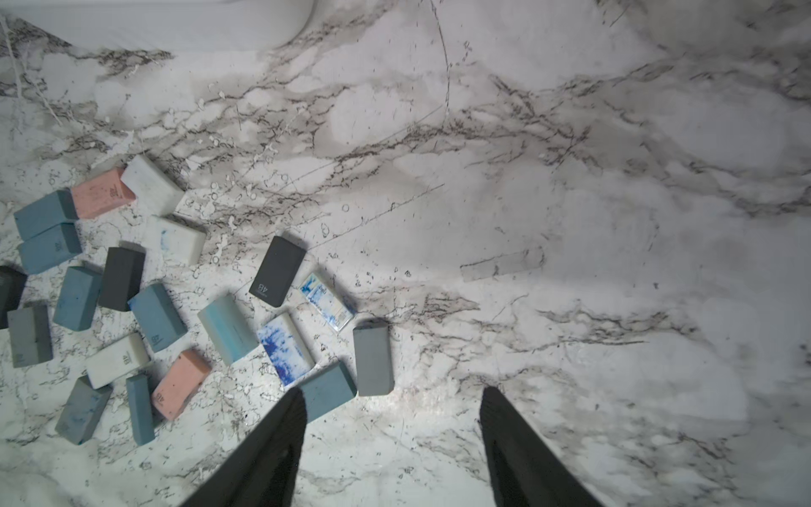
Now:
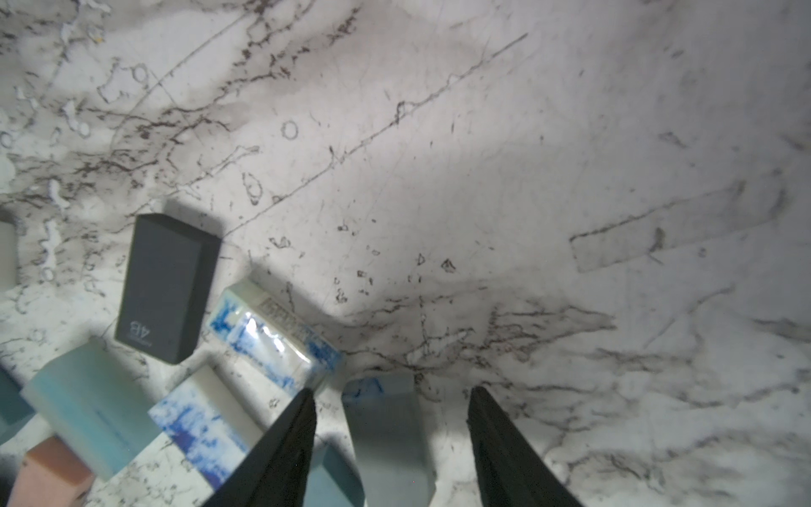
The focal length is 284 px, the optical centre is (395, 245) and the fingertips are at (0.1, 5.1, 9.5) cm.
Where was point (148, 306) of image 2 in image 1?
[269, 277]
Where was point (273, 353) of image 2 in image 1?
[327, 304]
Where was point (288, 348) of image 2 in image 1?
[335, 302]
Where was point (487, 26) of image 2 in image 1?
[429, 179]
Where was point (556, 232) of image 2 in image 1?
[454, 263]
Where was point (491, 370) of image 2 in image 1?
[424, 326]
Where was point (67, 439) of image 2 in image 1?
[200, 349]
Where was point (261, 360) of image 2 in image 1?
[321, 307]
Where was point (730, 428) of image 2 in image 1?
[532, 364]
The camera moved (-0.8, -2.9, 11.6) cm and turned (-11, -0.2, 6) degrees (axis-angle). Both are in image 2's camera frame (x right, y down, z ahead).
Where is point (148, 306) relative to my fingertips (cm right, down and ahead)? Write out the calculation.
Match in image 1: (269, 277)
Lens distortion: small
Corrected for the turn = (269, 277) rotated by (11, 0.2, -6) degrees = (272, 235)
Parallax in x = 272 − 148 = 124 px
Pixels from centre = 272 − 395 = -123 px
Depth = (focal length × move right − pixels from centre × move ahead) ÷ parallax = (284 × (-0.8) − (-123) × 11.6) ÷ 124 = (-227.2 − (-1426.8)) ÷ 124 = 1199.6 ÷ 124 = 9.7 cm
Right of the camera ≈ -8.4 cm
Down from the camera ≈ 1.9 cm
From the fingertips = (right, down, depth) − fingertips = (-8.4, 1.9, 9.7) − (0.1, 5.1, 9.5) = (-8.5, -3.2, 0.2) cm
Would the fingertips close on that exact spot? no
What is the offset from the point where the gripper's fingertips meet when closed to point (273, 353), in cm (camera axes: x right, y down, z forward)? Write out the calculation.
Match in image 1: (327, 304)
Lens distortion: small
Corrected for the turn = (327, 304) rotated by (11, 0.2, -6) degrees = (333, 255)
Parallax in y = 255 − 353 = -98 px
Pixels from centre = 255 − 245 = 10 px
Depth = (focal length × move down − pixels from centre × move ahead) ÷ parallax = (284 × (-2.9) − 10 × 11.6) ÷ (-98) = (-823.6 − 116) ÷ (-98) = -939.6 ÷ (-98) = 9.6 cm
Right of the camera ≈ -4.1 cm
Down from the camera ≈ 3.4 cm
From the fingertips = (right, down, depth) − fingertips = (-4.1, 3.4, 9.6) − (0.1, 5.1, 9.5) = (-4.2, -1.7, 0.1) cm
Would the fingertips close on that exact spot? maybe
